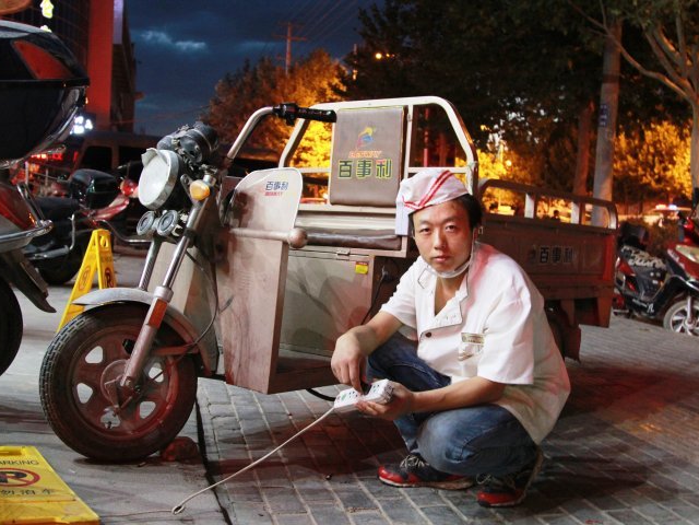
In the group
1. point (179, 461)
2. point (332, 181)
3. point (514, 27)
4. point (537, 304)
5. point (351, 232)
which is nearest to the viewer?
point (537, 304)

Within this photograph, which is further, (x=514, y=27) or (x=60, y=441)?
(x=514, y=27)

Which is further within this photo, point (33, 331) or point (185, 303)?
point (33, 331)

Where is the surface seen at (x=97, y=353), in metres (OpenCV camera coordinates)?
(-1.73, 0.63, 5.94)

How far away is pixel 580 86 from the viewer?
19303mm

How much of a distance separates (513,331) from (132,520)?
1673 mm

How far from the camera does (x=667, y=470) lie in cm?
461

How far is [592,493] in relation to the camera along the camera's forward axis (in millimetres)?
4125

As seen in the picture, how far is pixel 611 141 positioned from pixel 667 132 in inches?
952

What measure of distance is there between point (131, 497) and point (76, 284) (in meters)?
3.89

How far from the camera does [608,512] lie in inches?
152

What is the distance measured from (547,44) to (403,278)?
16.4m

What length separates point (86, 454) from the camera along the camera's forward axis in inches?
156

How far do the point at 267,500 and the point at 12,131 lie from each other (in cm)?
222

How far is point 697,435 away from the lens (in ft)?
18.1

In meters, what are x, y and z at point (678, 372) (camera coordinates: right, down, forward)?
(3.04, 1.01, 7.85)

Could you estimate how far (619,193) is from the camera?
45061 millimetres

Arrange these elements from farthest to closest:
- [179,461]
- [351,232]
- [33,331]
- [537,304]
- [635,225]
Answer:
[635,225]
[33,331]
[351,232]
[179,461]
[537,304]

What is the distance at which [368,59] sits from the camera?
3715 centimetres

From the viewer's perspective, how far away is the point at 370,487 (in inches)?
160

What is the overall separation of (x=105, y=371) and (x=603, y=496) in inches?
95.9

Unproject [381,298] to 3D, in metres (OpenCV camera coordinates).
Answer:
(0.18, 0.20, 4.76)

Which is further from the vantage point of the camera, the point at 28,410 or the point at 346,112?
the point at 346,112
